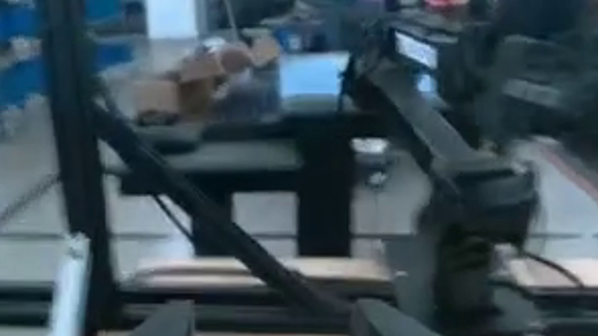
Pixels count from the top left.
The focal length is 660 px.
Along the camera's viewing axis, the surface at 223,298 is 685 mm out.
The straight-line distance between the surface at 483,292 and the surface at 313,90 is 549 mm.
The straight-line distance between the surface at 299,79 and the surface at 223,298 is 577 mm.
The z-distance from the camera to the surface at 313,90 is 1102 mm.
